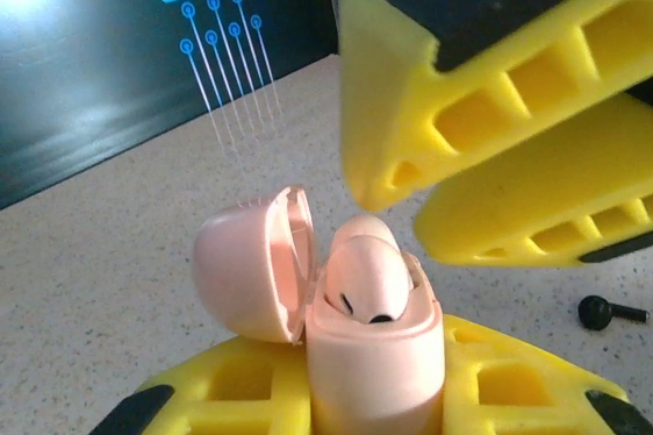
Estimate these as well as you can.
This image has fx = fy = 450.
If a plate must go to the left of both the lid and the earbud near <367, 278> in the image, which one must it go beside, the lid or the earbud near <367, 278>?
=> The lid.
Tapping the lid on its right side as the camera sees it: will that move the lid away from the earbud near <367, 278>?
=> Yes.
